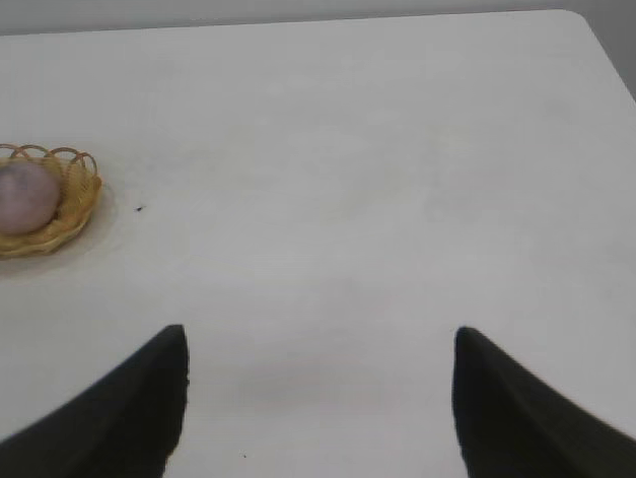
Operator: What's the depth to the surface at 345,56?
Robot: Around 575 mm.
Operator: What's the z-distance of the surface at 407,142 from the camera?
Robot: Around 481 mm.
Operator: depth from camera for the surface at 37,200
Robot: Around 410 mm.
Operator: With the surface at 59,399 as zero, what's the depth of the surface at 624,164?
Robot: Around 104 mm.
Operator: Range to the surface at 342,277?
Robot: Around 391 mm.
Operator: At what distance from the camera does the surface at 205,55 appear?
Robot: Around 588 mm.
